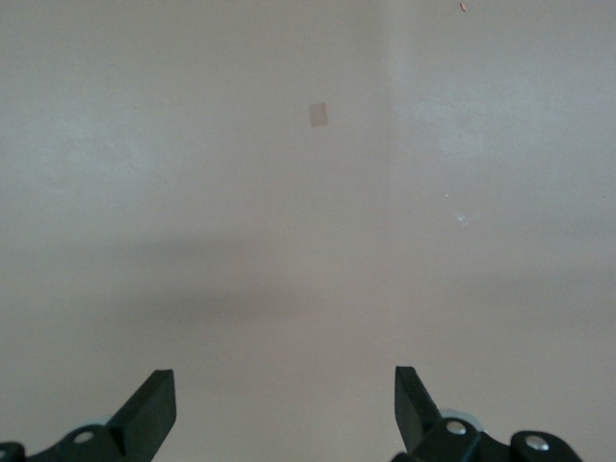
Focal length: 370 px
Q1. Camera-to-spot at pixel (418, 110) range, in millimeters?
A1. 499 millimeters

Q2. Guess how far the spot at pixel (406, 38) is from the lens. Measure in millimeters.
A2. 485 millimeters

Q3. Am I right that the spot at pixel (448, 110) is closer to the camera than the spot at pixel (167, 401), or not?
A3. no

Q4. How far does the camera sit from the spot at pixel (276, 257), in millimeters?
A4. 540 millimeters

